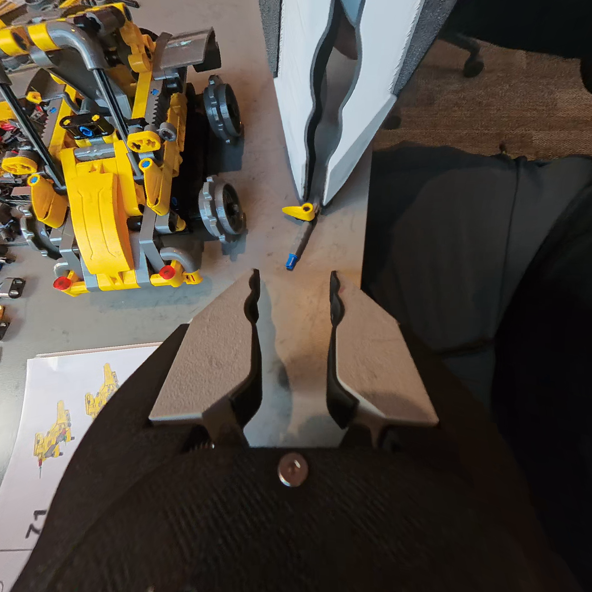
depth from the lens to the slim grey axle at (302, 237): 6.3 inches
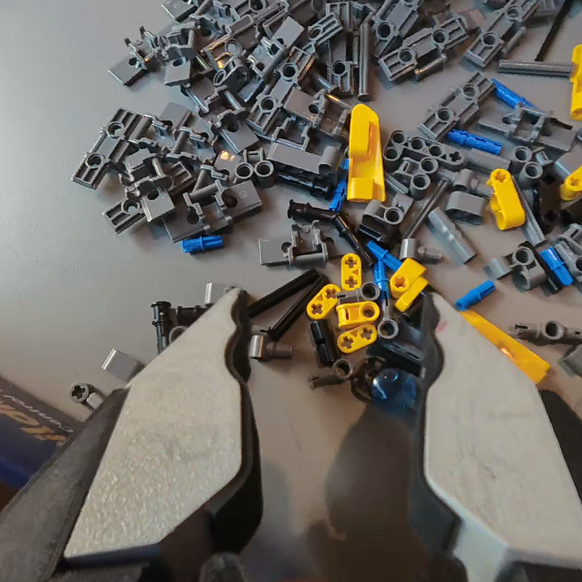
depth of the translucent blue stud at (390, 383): 5.7 inches
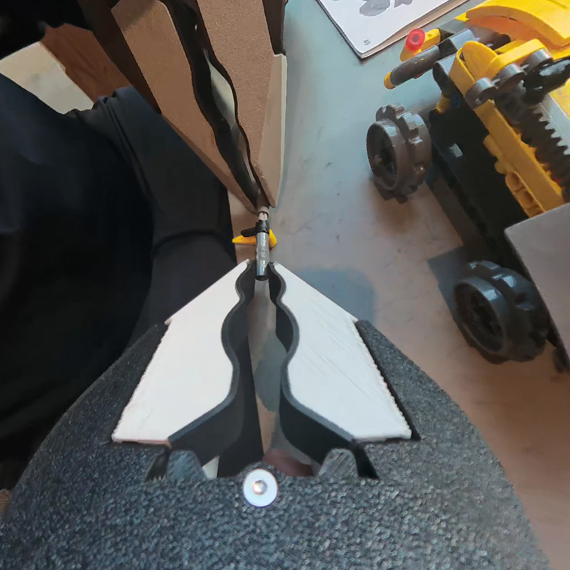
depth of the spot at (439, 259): 5.9 inches
